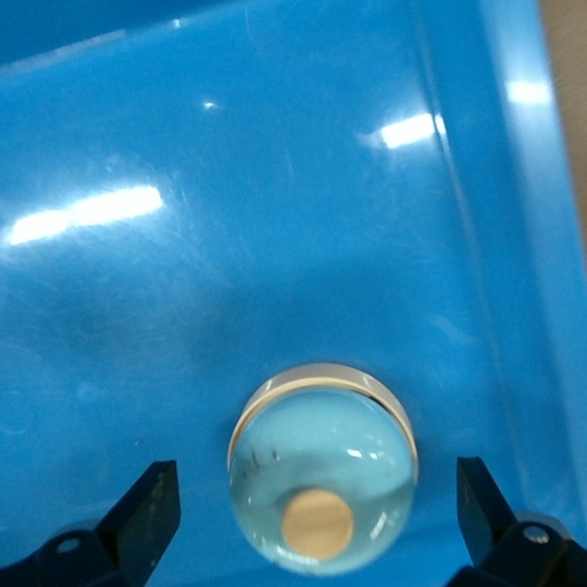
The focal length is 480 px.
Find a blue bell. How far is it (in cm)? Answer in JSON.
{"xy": [322, 468], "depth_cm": 13.6}
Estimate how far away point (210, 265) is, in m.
0.160
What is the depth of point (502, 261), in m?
0.144
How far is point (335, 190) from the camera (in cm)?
15.4
